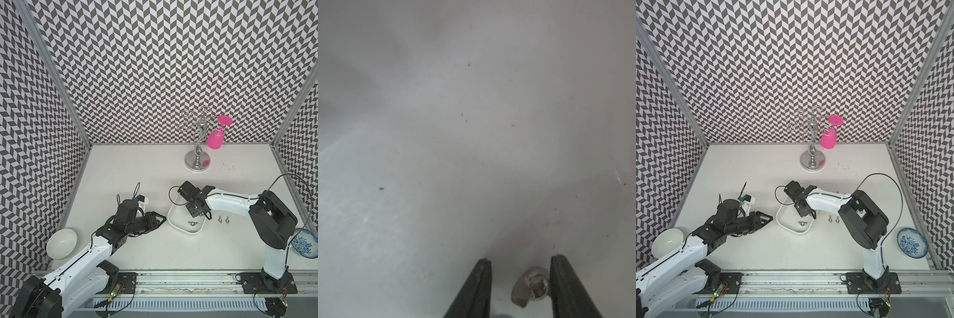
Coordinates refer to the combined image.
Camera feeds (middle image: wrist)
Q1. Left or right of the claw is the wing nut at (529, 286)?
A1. Right

